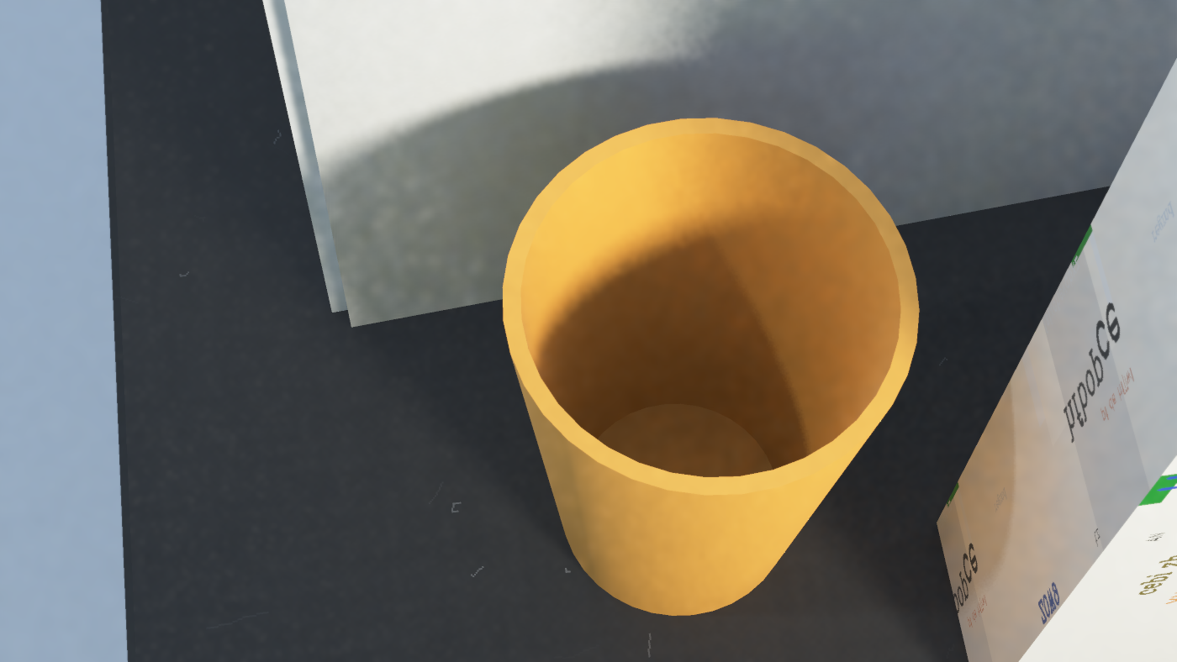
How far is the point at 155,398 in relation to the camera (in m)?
0.442

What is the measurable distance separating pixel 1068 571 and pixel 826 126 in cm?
11.0

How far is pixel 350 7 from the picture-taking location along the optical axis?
0.340 metres

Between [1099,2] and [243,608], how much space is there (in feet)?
0.673

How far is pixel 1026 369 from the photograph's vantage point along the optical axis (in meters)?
0.353

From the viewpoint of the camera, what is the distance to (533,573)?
0.427 m

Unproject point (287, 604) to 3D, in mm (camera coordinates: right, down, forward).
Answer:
(-61, 55, 424)

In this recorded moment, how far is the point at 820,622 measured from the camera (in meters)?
0.424

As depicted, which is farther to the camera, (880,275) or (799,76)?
(799,76)

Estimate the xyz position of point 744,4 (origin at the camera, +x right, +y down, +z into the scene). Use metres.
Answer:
(0.027, -0.057, 0.365)

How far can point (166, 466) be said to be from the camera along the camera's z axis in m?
0.435

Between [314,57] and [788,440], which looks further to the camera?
[788,440]

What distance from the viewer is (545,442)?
355 mm

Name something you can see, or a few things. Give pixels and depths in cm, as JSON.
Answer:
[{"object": "cup", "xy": [703, 349], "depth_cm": 41.8}]

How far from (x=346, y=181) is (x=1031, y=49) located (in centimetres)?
13.3

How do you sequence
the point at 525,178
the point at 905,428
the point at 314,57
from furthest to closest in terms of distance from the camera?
the point at 905,428 → the point at 525,178 → the point at 314,57

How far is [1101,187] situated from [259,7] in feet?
0.642

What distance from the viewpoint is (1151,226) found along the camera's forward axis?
285mm
